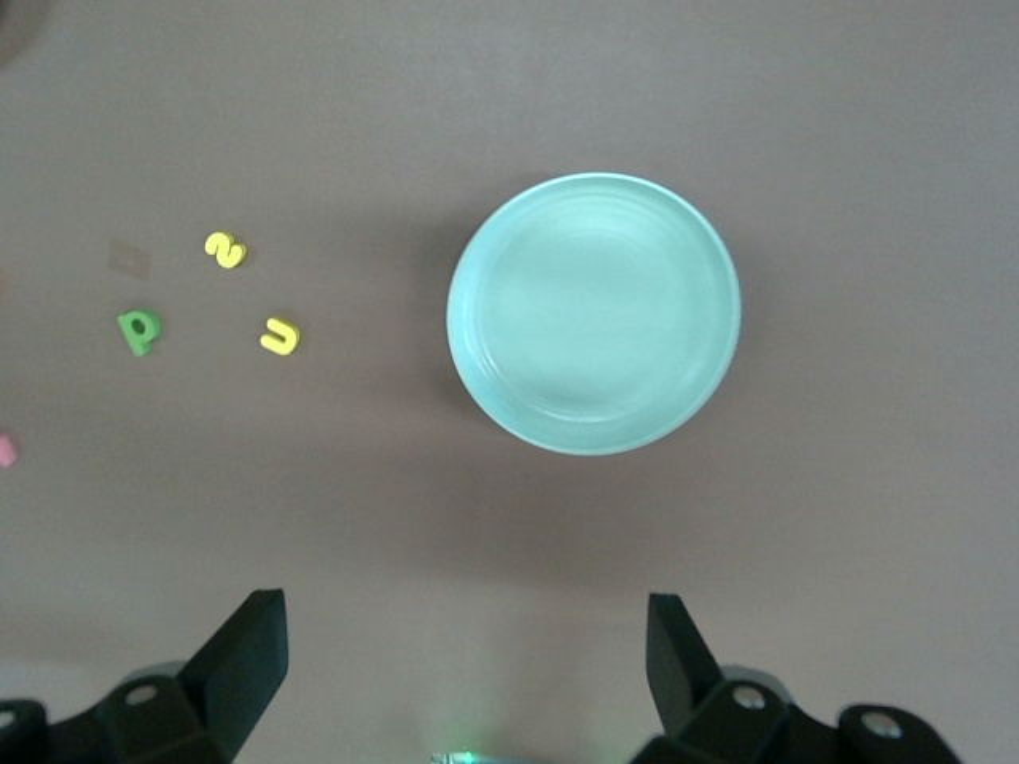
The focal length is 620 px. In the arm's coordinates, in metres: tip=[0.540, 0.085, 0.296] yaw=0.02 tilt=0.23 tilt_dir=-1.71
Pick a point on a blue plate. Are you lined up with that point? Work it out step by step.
Blue plate: pixel (593, 314)
Spot straight below the gripper: (509, 327)
Error right in the picture ≈ 0.060 m
Error up in the picture ≈ 0.010 m
Picture right, in the arm's axes = (cos(yaw), sin(yaw)) = (cos(0.02), sin(0.02)) = (1.000, 0.020)
Picture up, in the arm's axes = (-sin(yaw), cos(yaw)) = (-0.020, 1.000)
Move = error right × picture right + error up × picture up = 0.060 × (1.000, 0.020) + 0.010 × (-0.020, 1.000) = (0.060, 0.011) m
Target = tip + move = (0.540, 0.085) + (0.060, 0.011) = (0.600, 0.096) m
Length of the move = √(0.060² + 0.011²) = 0.061 m
Lined up (within 0.02 m)? 0.061 ≥ 0.02, so no
